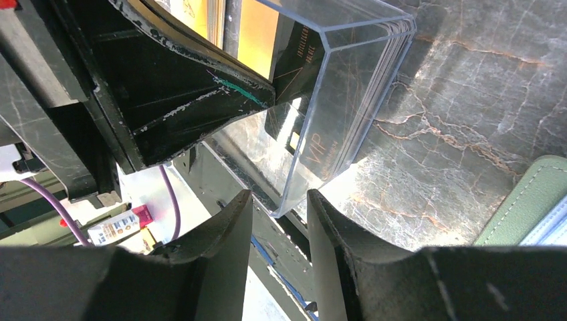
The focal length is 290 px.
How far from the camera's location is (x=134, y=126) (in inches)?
4.75

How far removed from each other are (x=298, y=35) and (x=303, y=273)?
0.21 metres

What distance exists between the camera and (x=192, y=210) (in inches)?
17.28

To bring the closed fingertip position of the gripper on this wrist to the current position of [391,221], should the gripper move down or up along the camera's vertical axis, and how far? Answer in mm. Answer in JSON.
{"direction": "down", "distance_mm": 19}

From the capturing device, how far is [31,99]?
81 mm

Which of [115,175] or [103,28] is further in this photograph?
[115,175]

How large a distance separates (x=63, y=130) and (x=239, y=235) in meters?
0.07

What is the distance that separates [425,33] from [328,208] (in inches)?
3.30

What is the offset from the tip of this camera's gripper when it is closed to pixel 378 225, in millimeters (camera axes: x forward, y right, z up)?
(32, 62, -23)

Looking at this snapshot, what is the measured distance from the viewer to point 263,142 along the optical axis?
236 millimetres

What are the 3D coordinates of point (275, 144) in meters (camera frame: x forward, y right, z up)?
(0.226, -0.005, 0.013)

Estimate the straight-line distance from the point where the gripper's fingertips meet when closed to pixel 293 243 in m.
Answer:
0.13

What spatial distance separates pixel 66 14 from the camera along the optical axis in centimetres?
8.1

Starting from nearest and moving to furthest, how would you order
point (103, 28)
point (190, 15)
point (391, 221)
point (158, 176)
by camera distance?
point (103, 28) → point (391, 221) → point (190, 15) → point (158, 176)

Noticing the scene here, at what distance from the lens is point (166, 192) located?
51.5cm

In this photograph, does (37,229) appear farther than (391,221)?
Yes

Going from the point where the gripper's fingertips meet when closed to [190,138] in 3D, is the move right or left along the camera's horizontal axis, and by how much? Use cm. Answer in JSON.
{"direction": "left", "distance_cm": 4.5}

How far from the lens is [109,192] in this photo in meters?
0.11

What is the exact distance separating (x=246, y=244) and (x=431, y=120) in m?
0.10

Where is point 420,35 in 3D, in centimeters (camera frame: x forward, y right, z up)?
(12.2, 5.9, 5.4)

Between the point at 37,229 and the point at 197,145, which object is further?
the point at 37,229

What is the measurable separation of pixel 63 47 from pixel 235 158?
207mm

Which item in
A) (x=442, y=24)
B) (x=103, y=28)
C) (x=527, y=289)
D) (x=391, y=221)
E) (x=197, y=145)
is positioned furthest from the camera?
(x=197, y=145)

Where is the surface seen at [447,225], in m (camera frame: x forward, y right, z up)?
(0.146, 0.084, -0.032)

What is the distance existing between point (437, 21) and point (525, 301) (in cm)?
11.8

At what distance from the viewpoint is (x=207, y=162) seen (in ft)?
1.09

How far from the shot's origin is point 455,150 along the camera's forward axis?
0.425ft
